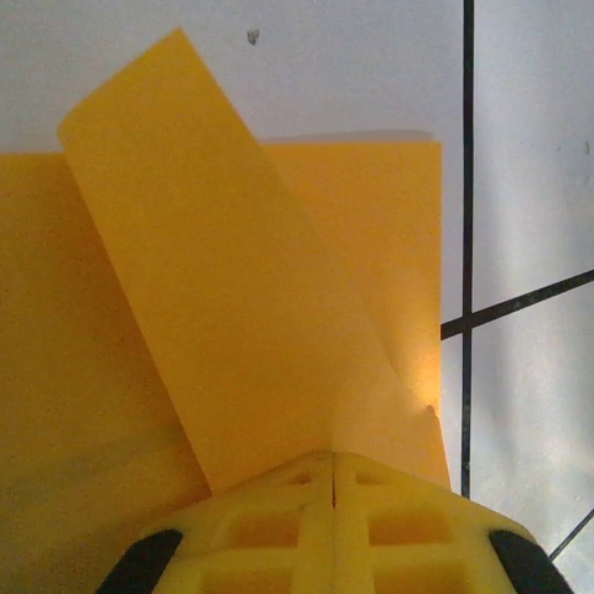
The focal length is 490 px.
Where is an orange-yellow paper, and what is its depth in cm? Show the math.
Pixel: (270, 358)
Edges: (89, 96), (324, 448)
Size in pixels = sqrt((324 - 89)**2 + (448 - 96)**2) = 423 px
Real size ~ 6.4 cm
Distance from the camera = focal length * real size / size in pixels = 490 * 6.4 / 423 = 7.4 cm
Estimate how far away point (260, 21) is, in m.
0.073
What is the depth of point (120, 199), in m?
0.061
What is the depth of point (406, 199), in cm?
9.8
